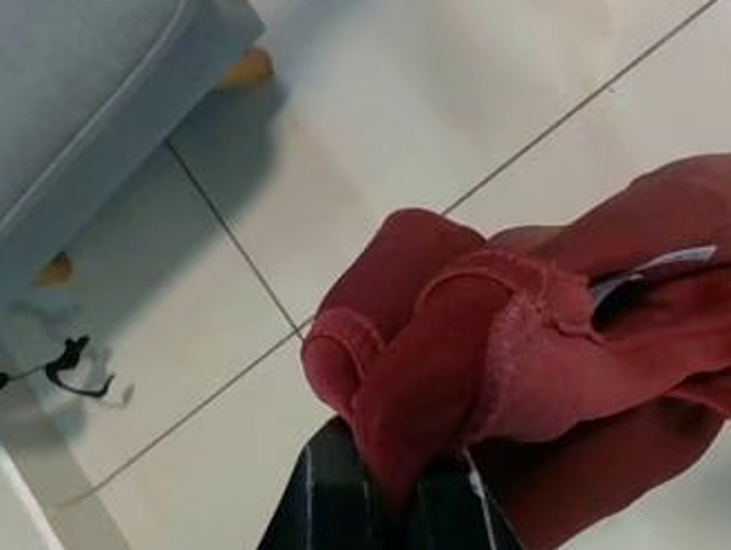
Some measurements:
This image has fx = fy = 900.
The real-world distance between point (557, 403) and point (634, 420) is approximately 3.4 cm.
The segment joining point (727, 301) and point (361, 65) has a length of 82.7 cm.
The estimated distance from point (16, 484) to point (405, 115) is 61.2 cm.
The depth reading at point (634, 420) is 12.8 cm.
